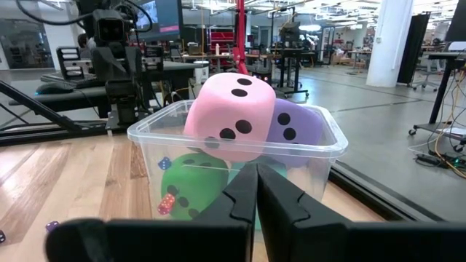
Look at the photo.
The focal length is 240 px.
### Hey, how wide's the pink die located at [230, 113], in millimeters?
Approximately 84 millimeters

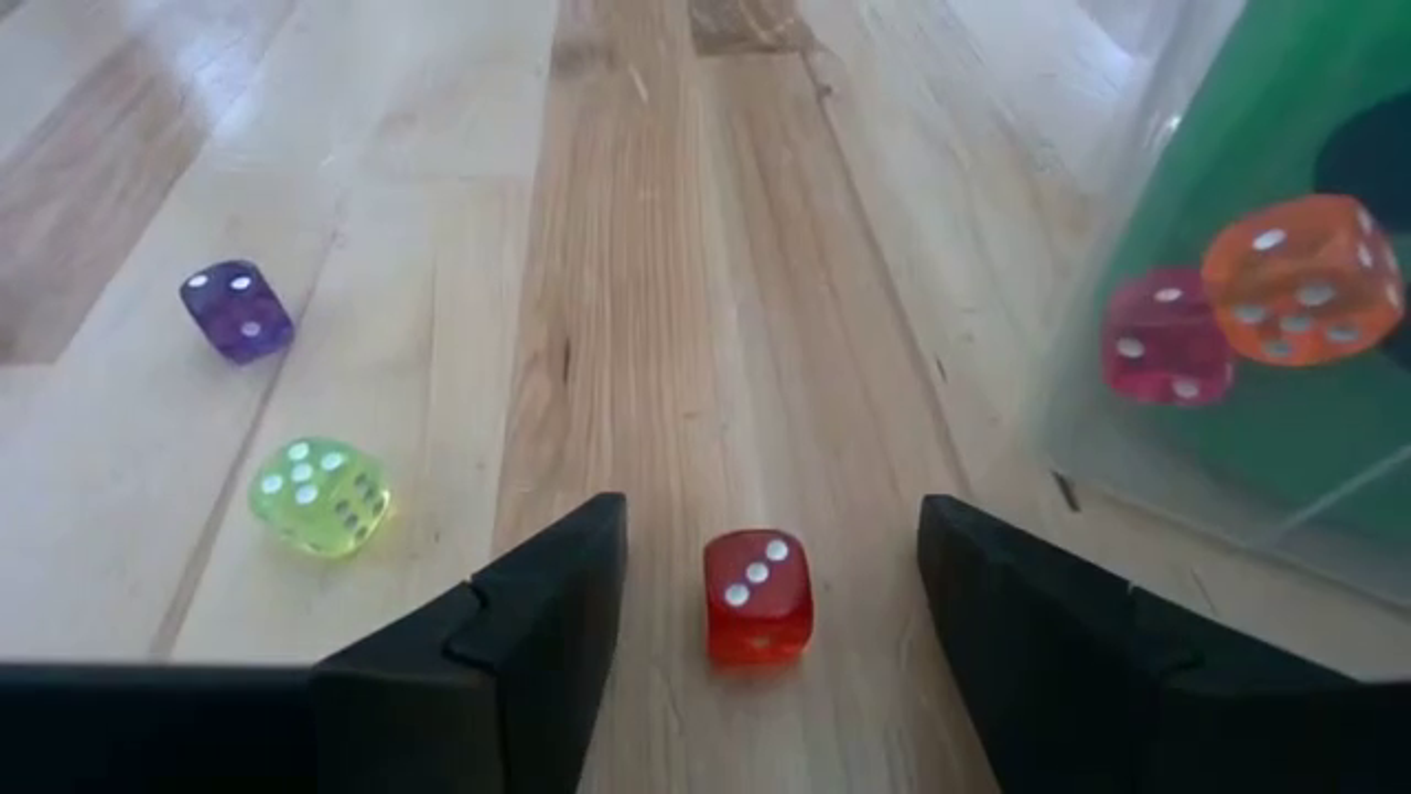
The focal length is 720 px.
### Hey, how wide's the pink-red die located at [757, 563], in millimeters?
Approximately 14 millimeters

